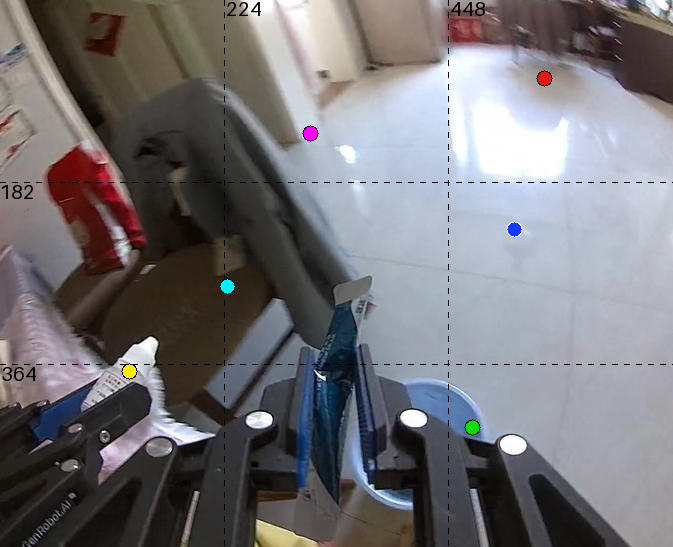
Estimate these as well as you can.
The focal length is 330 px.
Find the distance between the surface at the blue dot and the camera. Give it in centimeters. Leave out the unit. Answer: 106.4
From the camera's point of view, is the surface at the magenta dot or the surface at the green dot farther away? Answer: surface at the magenta dot
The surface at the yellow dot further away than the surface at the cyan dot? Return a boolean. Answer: false
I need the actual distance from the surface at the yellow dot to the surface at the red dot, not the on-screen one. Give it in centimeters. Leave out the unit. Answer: 299.5
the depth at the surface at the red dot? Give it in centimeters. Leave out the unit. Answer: 189.6
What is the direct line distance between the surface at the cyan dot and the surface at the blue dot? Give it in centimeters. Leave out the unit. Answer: 98.4
